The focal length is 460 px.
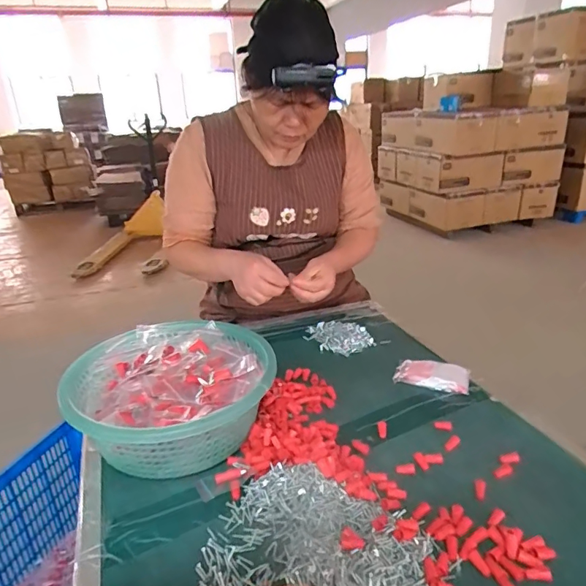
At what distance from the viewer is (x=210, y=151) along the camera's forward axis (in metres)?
0.981

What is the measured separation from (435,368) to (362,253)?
0.393 meters

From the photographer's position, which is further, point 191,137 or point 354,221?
point 354,221

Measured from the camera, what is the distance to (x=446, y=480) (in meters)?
0.550

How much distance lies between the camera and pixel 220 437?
557mm

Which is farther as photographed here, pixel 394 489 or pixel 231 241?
pixel 231 241

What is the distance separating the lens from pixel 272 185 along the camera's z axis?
102.1cm

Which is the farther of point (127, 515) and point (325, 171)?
point (325, 171)

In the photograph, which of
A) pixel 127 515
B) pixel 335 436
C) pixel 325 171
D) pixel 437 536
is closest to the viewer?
pixel 437 536

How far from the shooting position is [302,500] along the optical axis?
0.526 metres

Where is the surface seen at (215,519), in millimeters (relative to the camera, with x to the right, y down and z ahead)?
(-87, 253, 513)

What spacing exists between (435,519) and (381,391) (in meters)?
0.263

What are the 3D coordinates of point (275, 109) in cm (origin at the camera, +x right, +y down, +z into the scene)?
(-3.3, -35.4, 89.0)

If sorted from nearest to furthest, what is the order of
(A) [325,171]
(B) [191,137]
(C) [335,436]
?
1. (C) [335,436]
2. (B) [191,137]
3. (A) [325,171]

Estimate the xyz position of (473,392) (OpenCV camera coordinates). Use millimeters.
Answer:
(285, 157, 729)

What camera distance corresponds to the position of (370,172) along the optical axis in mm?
1104

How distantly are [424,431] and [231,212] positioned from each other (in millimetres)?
637

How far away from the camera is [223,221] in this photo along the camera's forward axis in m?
1.063

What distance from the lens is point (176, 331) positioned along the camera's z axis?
75.0 centimetres

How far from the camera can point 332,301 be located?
111.3cm

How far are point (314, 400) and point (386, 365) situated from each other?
0.571ft

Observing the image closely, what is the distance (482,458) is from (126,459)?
44.4 cm

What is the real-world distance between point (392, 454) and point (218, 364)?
10.49 inches
